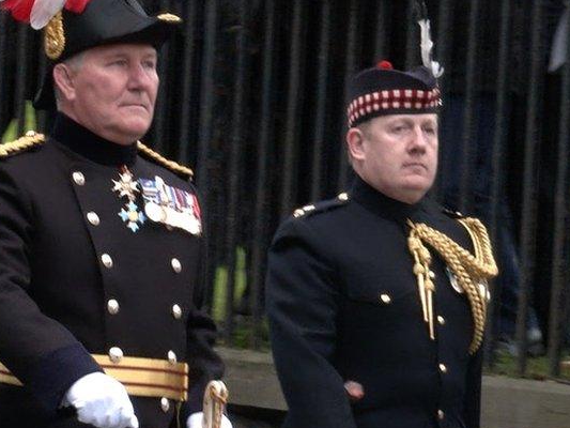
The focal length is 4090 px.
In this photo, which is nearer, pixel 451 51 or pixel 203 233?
pixel 203 233

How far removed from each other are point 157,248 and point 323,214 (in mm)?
705

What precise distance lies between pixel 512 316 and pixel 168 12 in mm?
1870

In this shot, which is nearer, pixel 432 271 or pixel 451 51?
pixel 432 271

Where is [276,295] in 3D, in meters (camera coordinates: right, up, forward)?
(-0.02, -0.21, 10.61)

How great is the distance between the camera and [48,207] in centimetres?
999

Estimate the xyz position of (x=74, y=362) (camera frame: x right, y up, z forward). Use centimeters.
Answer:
(-48, -34, 930)

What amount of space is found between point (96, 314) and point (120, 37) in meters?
0.68

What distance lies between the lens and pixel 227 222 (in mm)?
14859

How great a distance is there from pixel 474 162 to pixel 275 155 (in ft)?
3.38

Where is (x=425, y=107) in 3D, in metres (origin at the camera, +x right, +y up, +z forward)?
(0.37, 0.28, 10.79)

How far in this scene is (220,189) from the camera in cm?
1492

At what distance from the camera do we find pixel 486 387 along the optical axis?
44.1ft

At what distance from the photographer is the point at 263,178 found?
14641 mm

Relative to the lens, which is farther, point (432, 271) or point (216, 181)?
point (216, 181)

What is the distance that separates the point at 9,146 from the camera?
10.1 m

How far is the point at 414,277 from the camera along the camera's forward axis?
1077cm

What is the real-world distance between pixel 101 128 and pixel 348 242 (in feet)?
2.79

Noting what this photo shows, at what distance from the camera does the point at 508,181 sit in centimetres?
1406

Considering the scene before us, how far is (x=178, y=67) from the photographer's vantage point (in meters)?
15.2

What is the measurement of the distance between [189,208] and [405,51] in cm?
367
